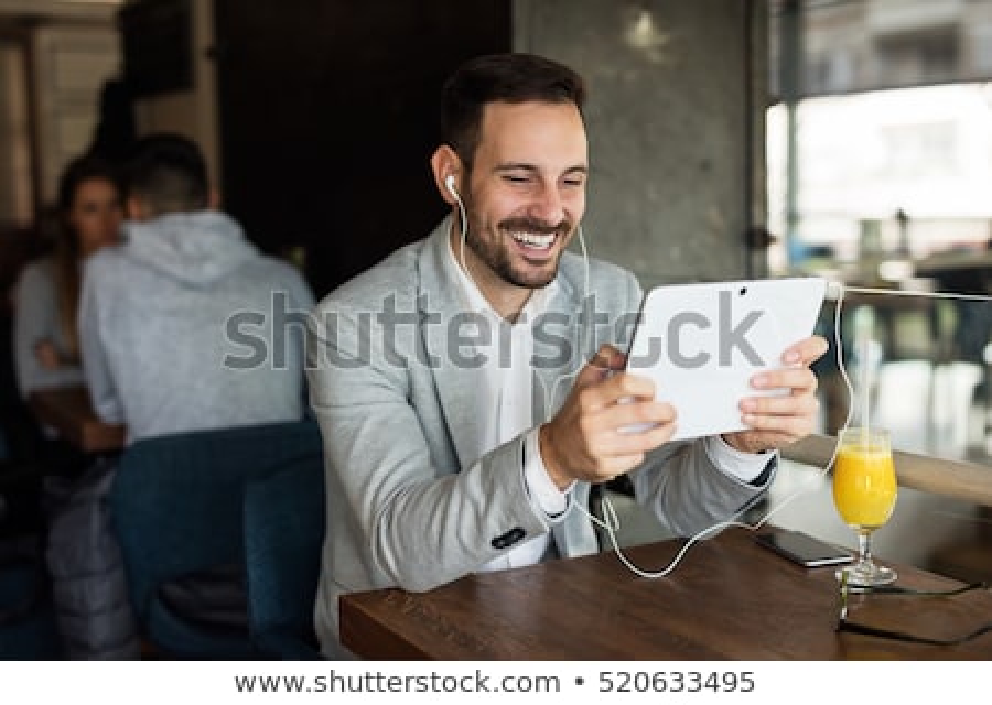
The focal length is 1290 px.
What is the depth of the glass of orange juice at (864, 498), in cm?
135.9
